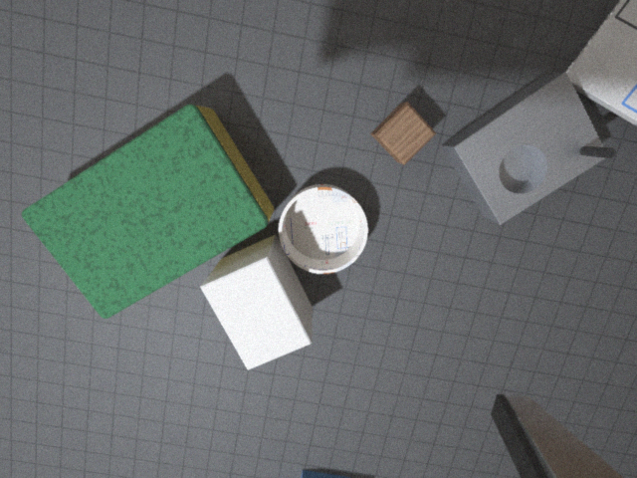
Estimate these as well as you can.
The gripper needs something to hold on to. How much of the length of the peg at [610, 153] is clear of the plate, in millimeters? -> 21
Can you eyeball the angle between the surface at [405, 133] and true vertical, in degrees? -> 90
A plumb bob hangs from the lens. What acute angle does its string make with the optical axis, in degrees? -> 15
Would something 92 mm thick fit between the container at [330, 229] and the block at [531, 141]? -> Nope
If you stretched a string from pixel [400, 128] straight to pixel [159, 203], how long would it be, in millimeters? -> 137
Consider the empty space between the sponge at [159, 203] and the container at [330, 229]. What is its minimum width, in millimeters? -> 6
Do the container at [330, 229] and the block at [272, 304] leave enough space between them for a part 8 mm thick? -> Nope
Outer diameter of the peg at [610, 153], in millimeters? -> 5
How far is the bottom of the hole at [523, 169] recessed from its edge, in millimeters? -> 14
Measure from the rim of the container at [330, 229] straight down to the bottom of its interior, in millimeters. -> 19
